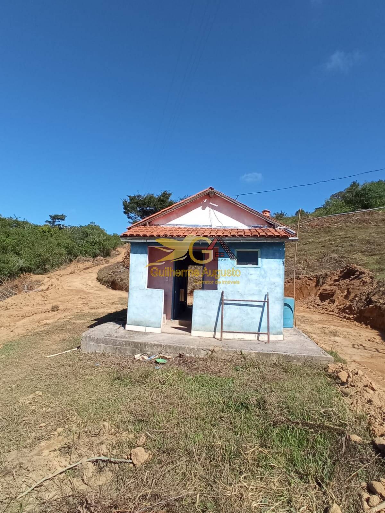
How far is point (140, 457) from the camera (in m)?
3.236
